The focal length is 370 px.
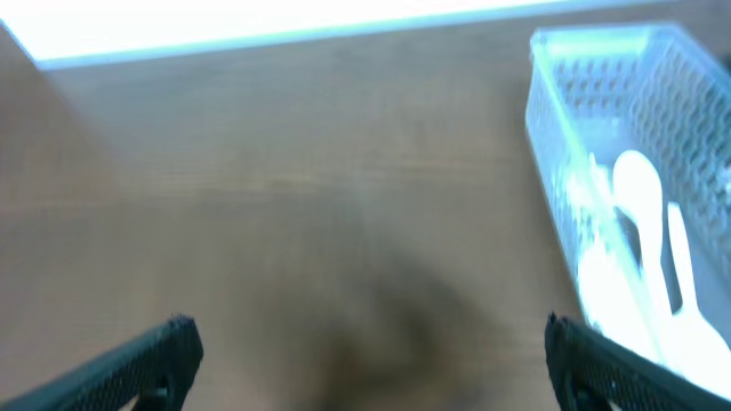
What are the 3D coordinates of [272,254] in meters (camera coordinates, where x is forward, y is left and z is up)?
(0.324, 0.085, -0.042)

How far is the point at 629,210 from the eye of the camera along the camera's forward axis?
1.041 feet

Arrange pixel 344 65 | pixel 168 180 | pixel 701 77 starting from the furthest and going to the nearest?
pixel 344 65 → pixel 168 180 → pixel 701 77

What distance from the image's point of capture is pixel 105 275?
1.066ft

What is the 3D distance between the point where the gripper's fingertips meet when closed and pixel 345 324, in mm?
190

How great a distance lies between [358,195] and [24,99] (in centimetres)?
56.3

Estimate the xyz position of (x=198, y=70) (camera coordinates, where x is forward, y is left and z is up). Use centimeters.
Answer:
(56.1, 26.1, 20.6)

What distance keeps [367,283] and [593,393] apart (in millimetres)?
226

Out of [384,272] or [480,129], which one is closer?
[384,272]

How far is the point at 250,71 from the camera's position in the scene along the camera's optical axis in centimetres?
54.3

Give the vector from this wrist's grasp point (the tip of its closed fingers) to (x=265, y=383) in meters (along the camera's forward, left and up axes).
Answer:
(0.159, 0.071, -0.089)

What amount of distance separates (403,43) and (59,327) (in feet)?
1.713

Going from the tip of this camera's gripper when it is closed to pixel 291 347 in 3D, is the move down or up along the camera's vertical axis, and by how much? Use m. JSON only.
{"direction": "down", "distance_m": 0.070}

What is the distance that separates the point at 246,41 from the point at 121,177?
0.313 m

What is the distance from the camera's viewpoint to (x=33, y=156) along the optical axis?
453mm

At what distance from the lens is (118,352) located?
0.074m

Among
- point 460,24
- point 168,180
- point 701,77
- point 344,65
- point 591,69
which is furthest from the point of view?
point 460,24

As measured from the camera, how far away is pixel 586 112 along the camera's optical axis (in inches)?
15.47

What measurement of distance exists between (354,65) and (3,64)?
563 millimetres

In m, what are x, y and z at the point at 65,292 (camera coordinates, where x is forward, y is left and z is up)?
(0.317, 0.263, -0.076)

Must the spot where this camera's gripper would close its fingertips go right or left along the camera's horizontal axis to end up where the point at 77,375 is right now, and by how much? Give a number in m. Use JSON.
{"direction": "left", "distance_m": 0.051}

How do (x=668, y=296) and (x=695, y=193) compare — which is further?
(x=695, y=193)

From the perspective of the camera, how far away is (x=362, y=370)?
0.833 ft

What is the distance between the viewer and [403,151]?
1.300ft

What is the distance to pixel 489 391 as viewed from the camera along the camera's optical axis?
23.8cm

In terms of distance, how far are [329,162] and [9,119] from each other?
0.487 m
